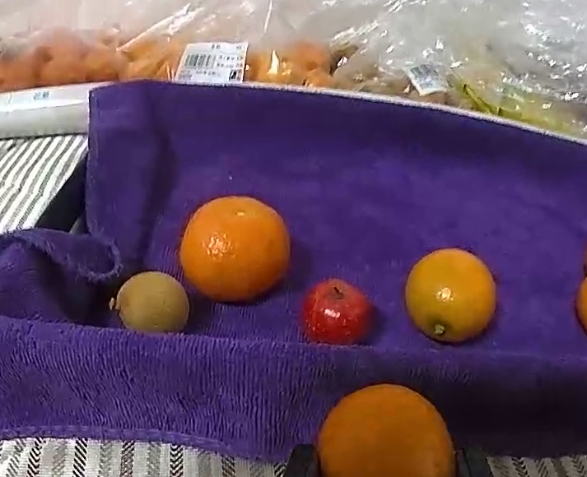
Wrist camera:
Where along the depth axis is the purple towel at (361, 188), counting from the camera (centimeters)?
27
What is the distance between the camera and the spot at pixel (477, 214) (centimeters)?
26
